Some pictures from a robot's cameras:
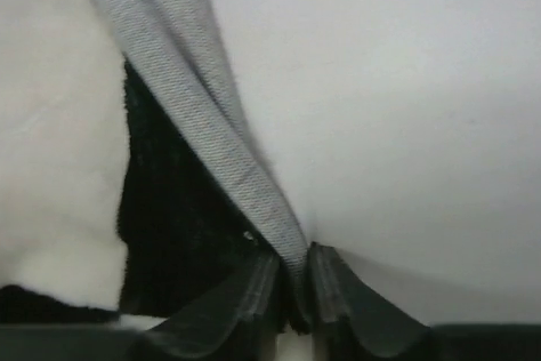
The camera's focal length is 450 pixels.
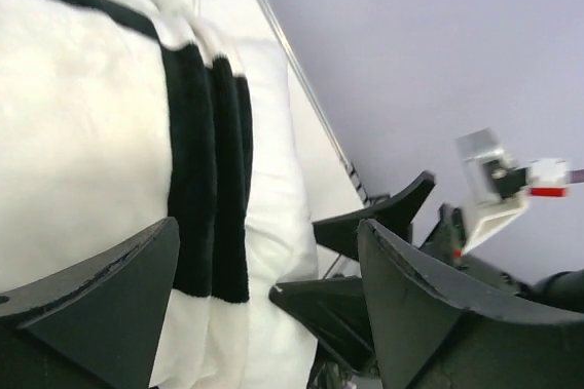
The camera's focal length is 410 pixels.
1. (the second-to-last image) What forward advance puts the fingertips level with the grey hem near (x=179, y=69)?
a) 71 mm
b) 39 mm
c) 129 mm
b)
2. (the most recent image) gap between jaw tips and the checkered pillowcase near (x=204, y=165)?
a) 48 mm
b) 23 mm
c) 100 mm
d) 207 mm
c)
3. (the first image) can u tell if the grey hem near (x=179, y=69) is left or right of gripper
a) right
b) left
b)
